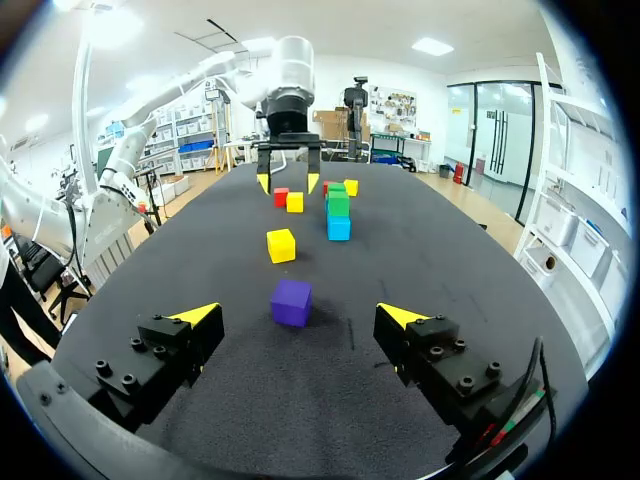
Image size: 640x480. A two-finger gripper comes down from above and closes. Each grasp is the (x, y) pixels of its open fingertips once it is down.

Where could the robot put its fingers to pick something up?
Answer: [[267, 304], [320, 314]]

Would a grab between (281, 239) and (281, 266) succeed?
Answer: Yes

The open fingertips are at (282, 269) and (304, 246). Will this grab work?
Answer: No

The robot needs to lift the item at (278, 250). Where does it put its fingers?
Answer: [[261, 253], [300, 248]]

